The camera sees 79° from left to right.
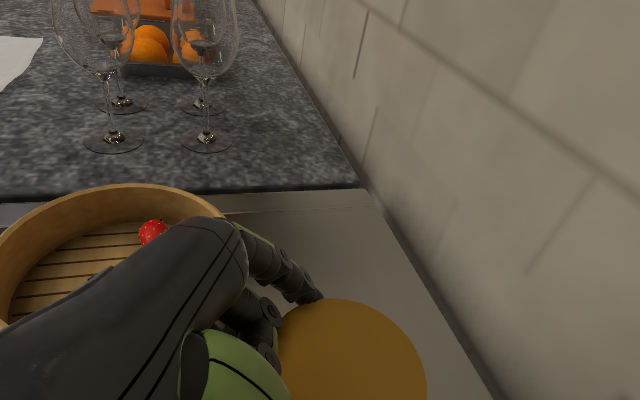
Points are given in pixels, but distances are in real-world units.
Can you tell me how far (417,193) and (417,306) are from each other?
143 millimetres

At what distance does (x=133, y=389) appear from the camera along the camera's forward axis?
7.1 centimetres

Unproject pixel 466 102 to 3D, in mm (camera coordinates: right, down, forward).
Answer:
(138, -92, 367)

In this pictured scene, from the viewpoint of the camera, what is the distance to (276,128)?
0.629 meters

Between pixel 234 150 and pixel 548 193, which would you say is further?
pixel 234 150

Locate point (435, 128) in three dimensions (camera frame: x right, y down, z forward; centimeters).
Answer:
(12.3, -7.6, 41.5)

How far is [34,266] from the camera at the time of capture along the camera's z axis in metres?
0.318

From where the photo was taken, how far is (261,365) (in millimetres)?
99

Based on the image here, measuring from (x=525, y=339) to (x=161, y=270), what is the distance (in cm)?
31.3

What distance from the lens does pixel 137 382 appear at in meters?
0.073

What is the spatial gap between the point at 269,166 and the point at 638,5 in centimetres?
40.9

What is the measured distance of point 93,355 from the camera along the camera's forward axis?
0.230ft

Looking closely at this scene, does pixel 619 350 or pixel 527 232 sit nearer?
pixel 619 350

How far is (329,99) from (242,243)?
612 mm

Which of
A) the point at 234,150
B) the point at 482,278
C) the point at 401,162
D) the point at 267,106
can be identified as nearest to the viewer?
the point at 482,278

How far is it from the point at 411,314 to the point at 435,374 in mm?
56

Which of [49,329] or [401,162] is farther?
[401,162]

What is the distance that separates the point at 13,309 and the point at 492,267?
0.384 meters

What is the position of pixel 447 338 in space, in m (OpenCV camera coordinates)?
(0.111, 0.120, 0.339)

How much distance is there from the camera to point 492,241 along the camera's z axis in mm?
344

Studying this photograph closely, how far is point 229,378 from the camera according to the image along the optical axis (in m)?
0.090

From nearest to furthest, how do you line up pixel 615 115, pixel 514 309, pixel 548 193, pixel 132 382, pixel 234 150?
pixel 132 382 < pixel 615 115 < pixel 548 193 < pixel 514 309 < pixel 234 150

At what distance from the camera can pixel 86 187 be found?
444 millimetres
